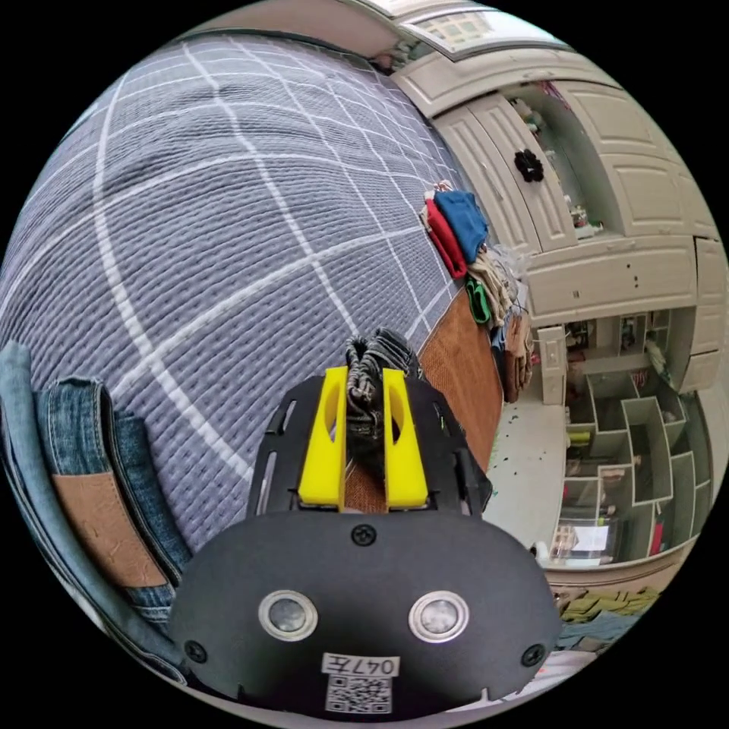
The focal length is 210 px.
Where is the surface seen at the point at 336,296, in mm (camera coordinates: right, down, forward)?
(-53, -125, 354)

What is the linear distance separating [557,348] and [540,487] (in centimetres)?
143.5

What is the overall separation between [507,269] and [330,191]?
1.443 metres

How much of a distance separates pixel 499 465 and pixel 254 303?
2733mm

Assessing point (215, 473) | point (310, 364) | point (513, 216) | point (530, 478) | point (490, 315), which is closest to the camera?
point (215, 473)

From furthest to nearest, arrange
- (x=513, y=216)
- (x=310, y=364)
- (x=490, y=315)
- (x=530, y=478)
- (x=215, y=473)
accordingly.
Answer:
(x=530, y=478) → (x=513, y=216) → (x=490, y=315) → (x=310, y=364) → (x=215, y=473)

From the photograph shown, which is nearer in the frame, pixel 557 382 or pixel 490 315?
pixel 490 315

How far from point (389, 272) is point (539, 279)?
1.856m

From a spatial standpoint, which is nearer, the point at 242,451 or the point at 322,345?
the point at 242,451

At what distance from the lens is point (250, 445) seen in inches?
9.01

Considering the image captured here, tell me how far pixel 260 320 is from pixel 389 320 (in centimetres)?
27.5

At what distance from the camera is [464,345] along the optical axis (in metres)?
0.805

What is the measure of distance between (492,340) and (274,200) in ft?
4.134

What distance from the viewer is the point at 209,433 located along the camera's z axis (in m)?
0.196

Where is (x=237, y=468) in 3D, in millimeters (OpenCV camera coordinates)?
(-155, 118, 210)

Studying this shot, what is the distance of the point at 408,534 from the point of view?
0.048m

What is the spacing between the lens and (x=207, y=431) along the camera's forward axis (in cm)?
19.5

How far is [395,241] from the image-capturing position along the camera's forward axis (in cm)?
52.9

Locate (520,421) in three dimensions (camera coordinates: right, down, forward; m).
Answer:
(1.984, 0.669, 2.279)

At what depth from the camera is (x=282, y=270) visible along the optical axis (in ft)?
0.928

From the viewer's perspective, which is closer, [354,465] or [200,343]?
[200,343]

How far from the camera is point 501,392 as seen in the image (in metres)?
1.261

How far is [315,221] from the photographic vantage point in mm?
332
